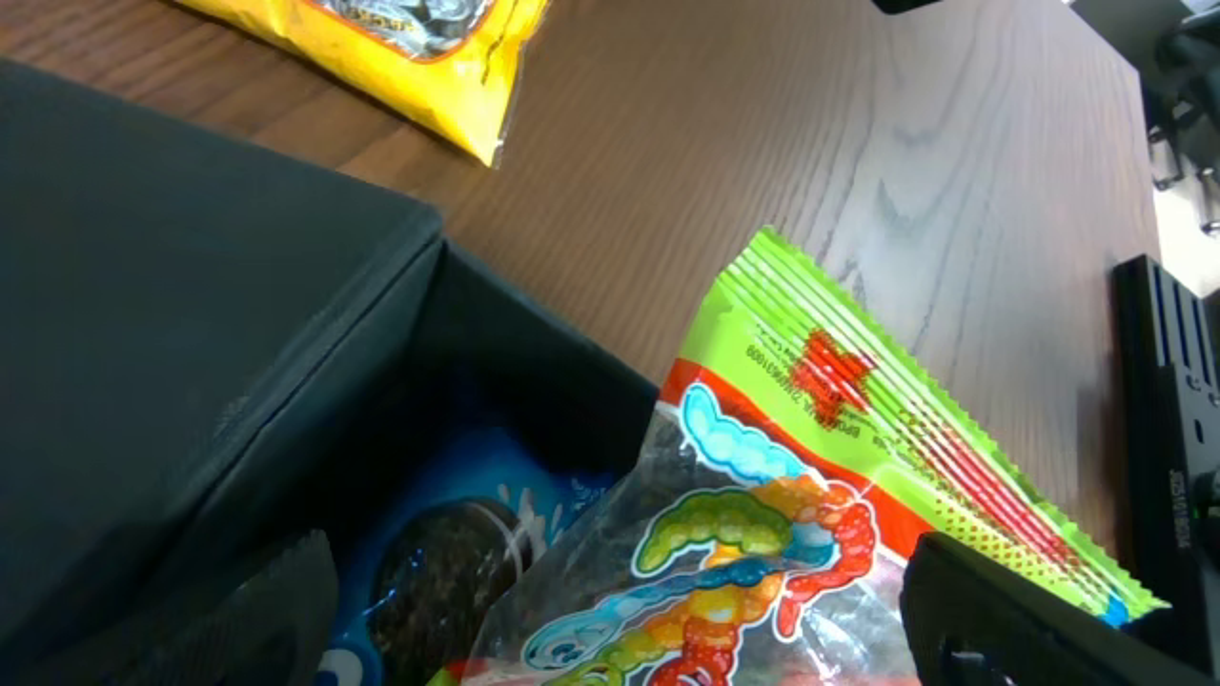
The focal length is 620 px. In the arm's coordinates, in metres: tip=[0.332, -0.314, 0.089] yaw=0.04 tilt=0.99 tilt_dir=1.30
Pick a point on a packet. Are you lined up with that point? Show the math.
Packet: at (717, 580)
Spot straight below the gripper: (564, 575)
Gap right in the image ≈ 0.025 m
Gap up in the image ≈ -0.001 m
Image right, in the arm's axes = (cos(yaw), sin(yaw)) = (cos(0.04), sin(0.04)) = (0.999, 0.040)
Image up, in the arm's axes = (-sin(yaw), cos(yaw)) = (-0.040, 0.999)
Move = gap right × image right + gap up × image up = 0.025 × (0.999, 0.040) + (-0.001) × (-0.040, 0.999) = (0.025, 0.000) m
Goal = tip + move = (0.332, -0.314) + (0.025, 0.000) = (0.357, -0.314) m
Distance to move = √(0.025² + 0.000²) = 0.025 m
Lined up (within 0.02 m)? 0.025 ≥ 0.02, so no
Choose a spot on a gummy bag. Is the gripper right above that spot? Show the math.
Gummy bag: at (426, 54)
Spot straight below the gripper: (564, 575)
Gap right in the image ≈ -0.040 m
Gap up in the image ≈ 0.168 m
Image right, in the arm's axes = (cos(yaw), sin(yaw)) = (cos(0.04), sin(0.04)) = (0.999, 0.040)
Image up, in the arm's axes = (-sin(yaw), cos(yaw)) = (-0.040, 0.999)
Move = gap right × image right + gap up × image up = -0.040 × (0.999, 0.040) + 0.168 × (-0.040, 0.999) = (-0.047, 0.166) m
Goal = tip + move = (0.332, -0.314) + (-0.047, 0.166) = (0.285, -0.148) m
Distance to move = √((-0.047)² + 0.166²) = 0.173 m
Lined up (within 0.02 m)? 0.173 ≥ 0.02, so no
